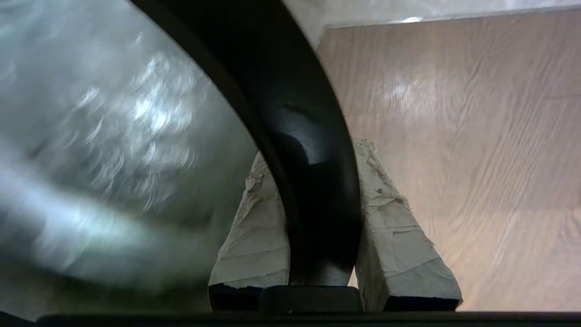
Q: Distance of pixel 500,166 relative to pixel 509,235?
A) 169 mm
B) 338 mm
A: A) 169 mm
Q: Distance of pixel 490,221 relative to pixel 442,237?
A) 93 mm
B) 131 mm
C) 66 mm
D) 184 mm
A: A) 93 mm
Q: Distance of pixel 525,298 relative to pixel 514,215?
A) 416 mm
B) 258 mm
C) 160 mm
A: B) 258 mm
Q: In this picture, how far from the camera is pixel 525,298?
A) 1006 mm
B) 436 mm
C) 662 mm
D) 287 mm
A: C) 662 mm
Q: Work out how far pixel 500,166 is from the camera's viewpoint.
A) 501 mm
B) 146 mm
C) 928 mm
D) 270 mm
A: A) 501 mm
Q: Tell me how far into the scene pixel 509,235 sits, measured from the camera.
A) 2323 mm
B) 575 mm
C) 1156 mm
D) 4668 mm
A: B) 575 mm
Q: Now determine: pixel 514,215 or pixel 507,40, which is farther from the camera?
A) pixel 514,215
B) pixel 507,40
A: A) pixel 514,215
